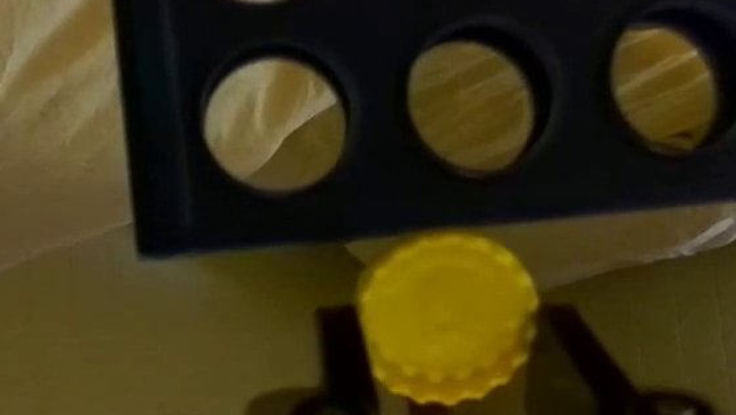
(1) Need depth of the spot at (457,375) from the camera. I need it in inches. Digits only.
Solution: 6.5
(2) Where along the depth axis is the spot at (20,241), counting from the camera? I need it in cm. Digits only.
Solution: 51.8
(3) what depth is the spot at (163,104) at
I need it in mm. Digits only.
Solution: 157
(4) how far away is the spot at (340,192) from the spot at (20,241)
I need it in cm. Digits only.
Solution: 40.3
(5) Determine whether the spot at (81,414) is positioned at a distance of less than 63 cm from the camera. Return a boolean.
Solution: false
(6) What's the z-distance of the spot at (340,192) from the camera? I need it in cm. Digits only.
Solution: 16.1
